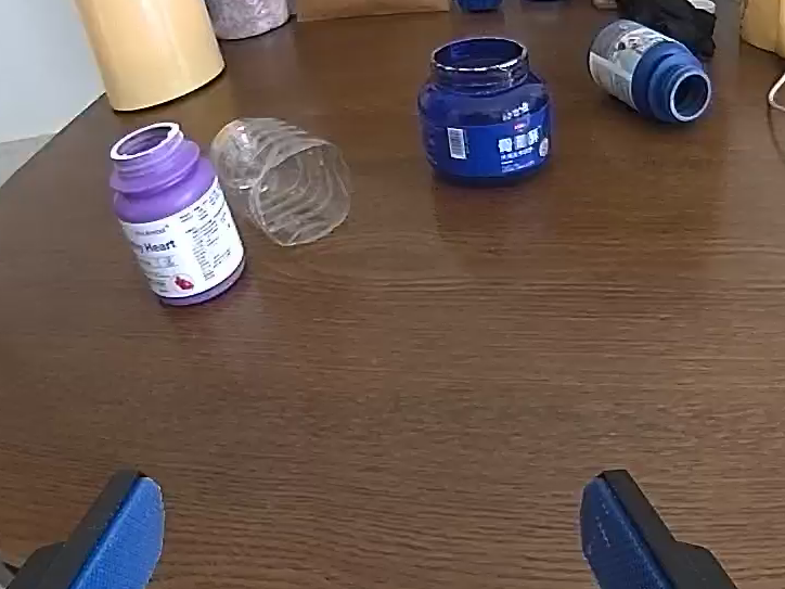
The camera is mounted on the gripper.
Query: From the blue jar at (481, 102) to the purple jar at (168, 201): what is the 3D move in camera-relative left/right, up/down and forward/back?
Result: 17.8 centimetres to the left, 6.7 centimetres down, 4.7 centimetres back.
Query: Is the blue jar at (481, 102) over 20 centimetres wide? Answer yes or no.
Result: No.
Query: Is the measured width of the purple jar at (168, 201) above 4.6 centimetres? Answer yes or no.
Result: Yes.
